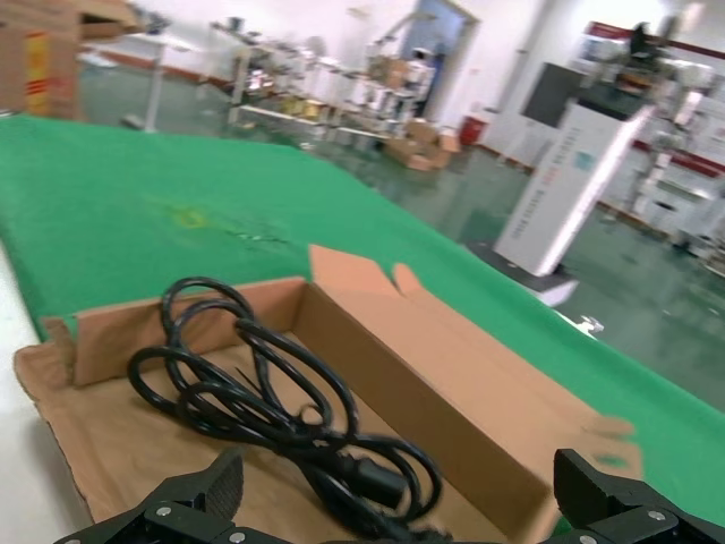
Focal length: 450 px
Query: Find the box floor. Give the pixel, then the depth in cm. Not visible? Then just say "NOT_FOUND".
Result: (103, 442), 24.1 centimeters
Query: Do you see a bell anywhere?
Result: No.
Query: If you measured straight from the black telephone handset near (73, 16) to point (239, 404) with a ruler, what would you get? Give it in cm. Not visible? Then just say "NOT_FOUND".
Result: NOT_FOUND
Query: How long would a straight line from point (187, 62) to point (511, 96) be? Give it in cm.
Result: 403.8 centimeters.
